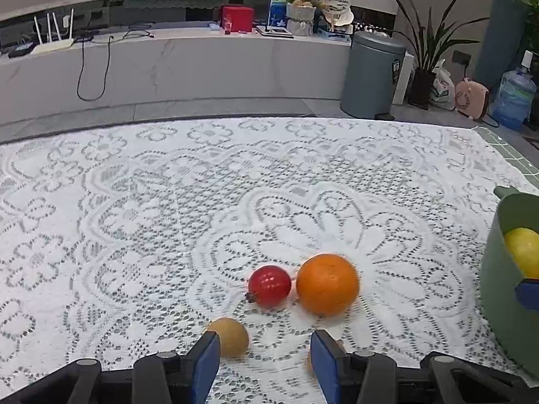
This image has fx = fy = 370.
Q: Splitting the image down the middle, would the left piece hold more or less of the green bowl @ (535, 339) than the right piece?
A: less
Q: In a horizontally flipped copy of this photo, which side of the orange @ (326, 284) would the small tan round fruit @ (234, 339) be on: left or right?
A: right
Q: Starting from the centre of the picture, which direction leads toward the green bowl @ (535, 339), right or left?
A: right
Q: If the orange @ (326, 284) and the small tan round fruit @ (234, 339) traded places in a tray, with the small tan round fruit @ (234, 339) moving to where the orange @ (326, 284) is, which way in the image would the small tan round fruit @ (234, 339) move, left or right?
A: right
